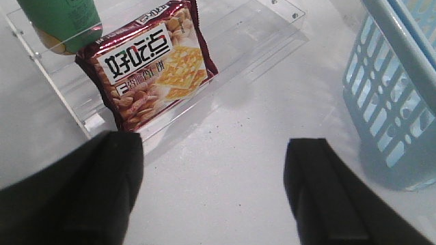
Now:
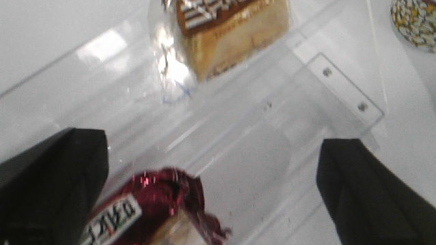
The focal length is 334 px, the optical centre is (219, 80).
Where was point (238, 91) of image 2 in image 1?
[222, 17]
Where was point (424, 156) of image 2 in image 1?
[336, 43]
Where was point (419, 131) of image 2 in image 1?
[334, 32]
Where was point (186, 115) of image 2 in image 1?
hidden
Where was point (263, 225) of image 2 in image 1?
[237, 76]
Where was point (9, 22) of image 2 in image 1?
out of view
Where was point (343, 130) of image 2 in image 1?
[286, 33]
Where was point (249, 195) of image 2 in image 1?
[229, 63]
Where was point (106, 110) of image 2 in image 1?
hidden
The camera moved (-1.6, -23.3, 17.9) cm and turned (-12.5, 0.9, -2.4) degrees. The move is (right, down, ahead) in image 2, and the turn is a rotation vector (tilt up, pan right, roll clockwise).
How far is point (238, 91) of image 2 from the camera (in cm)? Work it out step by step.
In image 1: (222, 17)
Lens distortion: small
Without the rotation = (222, 17) rotated by (12.5, -0.9, 2.4) degrees = (221, -63)
Disparity in y = -63 - 91 = -154 px
Pixels from centre = -63 - 80 = -143 px
Depth = (focal length × move down - pixels from centre × move ahead) / disparity = (334 × (-23.3) - (-143) × 17.9) / (-154) = (-7782.2 - (-2559.7)) / (-154) = -5222.5 / (-154) = 33.9 cm
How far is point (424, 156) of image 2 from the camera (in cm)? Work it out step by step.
In image 1: (336, 43)
Lens distortion: small
Without the rotation = (336, 43) rotated by (12.5, -0.9, 2.4) degrees = (339, -28)
Disparity in y = -28 - 156 = -184 px
Pixels from centre = -28 - 80 = -108 px
Depth = (focal length × move down - pixels from centre × move ahead) / disparity = (334 × (-23.3) - (-108) × 17.9) / (-184) = (-7782.2 - (-1933.2)) / (-184) = -5849 / (-184) = 31.8 cm
